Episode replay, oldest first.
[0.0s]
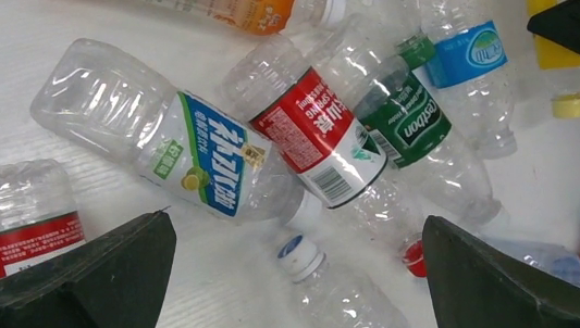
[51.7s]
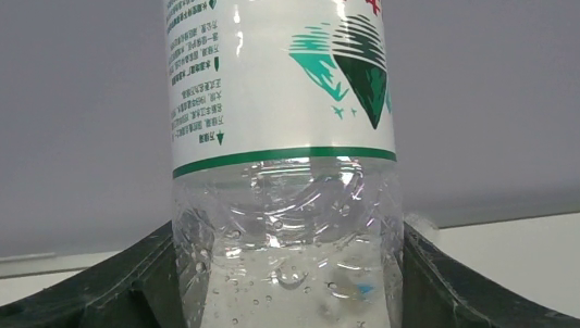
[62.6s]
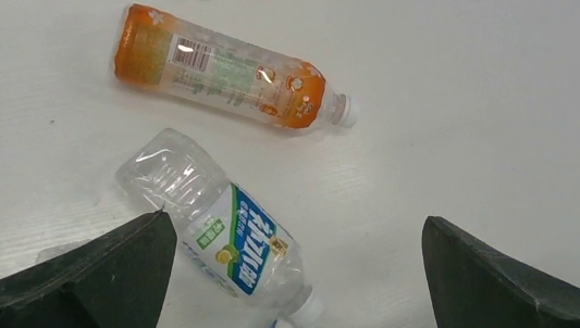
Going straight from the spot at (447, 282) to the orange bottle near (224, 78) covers 30.8cm.
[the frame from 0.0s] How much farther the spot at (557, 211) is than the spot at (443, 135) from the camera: 12.0cm.
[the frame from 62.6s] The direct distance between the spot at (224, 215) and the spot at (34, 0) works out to 24.9cm.
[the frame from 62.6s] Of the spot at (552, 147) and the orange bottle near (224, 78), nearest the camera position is the orange bottle near (224, 78).
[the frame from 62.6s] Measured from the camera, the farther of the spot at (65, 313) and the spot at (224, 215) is the spot at (224, 215).
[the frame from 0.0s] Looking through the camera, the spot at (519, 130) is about 47.4cm away.
